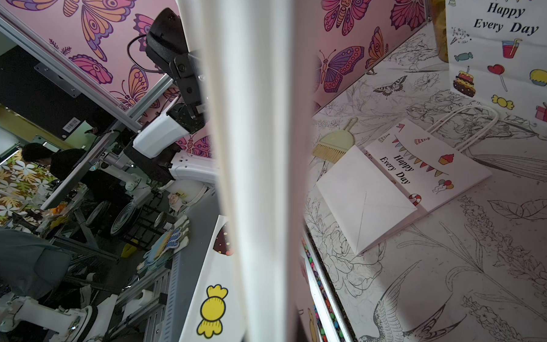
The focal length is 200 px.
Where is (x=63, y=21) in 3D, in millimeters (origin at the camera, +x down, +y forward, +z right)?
(-364, 528, -548)

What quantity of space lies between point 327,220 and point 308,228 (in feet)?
0.175

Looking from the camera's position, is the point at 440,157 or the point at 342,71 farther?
the point at 342,71

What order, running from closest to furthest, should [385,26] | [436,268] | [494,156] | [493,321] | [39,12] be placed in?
[493,321] < [436,268] < [494,156] < [39,12] < [385,26]

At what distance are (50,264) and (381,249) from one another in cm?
277.9

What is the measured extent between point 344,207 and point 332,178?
87 millimetres

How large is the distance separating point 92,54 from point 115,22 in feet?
0.357

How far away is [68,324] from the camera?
0.687 meters

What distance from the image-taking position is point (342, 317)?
1.224 ft

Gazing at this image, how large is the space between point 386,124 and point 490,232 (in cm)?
30.9

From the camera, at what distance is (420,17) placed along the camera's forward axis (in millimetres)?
730

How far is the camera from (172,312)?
63.5 cm

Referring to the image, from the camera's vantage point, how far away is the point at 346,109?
0.669 m

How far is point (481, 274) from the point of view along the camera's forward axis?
0.302 m

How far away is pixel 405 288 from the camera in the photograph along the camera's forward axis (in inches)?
13.55

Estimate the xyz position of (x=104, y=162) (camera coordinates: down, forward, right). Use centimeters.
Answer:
(-3.3, 78.7, -64.8)

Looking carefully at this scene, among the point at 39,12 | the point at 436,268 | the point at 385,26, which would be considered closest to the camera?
the point at 436,268

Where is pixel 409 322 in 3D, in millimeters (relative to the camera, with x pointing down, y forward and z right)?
(47, 70, 46)

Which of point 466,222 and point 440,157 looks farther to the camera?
point 440,157

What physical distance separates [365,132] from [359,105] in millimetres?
117

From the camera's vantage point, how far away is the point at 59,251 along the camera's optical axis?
1989mm

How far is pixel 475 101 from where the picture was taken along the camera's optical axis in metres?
0.440
